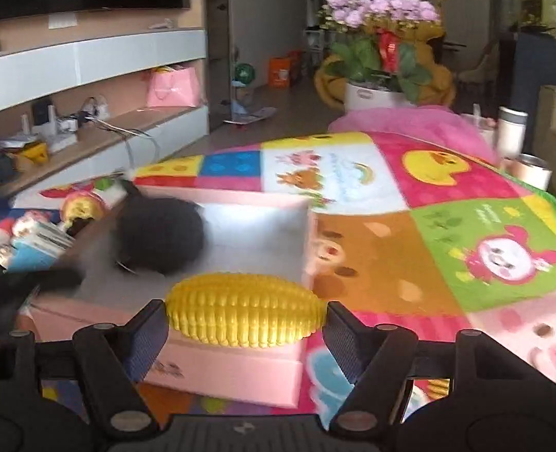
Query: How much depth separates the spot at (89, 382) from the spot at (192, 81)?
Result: About 215 cm
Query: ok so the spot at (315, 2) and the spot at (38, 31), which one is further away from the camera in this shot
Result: The spot at (315, 2)
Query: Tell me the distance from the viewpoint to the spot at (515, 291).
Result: About 36 cm
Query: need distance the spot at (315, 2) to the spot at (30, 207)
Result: About 595 cm
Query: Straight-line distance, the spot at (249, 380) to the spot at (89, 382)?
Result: About 18 cm
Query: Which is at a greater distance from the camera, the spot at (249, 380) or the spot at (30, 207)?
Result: The spot at (30, 207)
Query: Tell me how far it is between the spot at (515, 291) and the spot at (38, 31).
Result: About 179 cm
